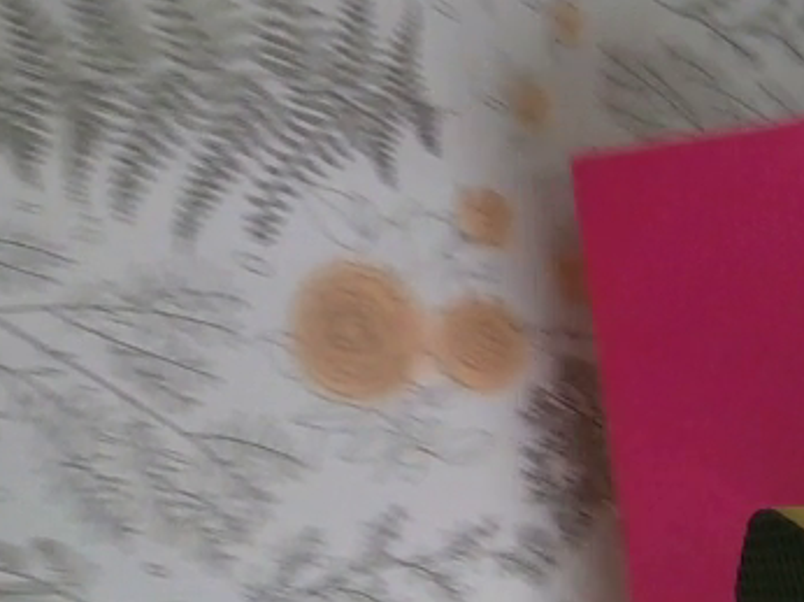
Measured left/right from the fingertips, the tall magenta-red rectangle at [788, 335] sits twelve centimetres right.
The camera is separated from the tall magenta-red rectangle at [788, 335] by twenty-three centimetres.
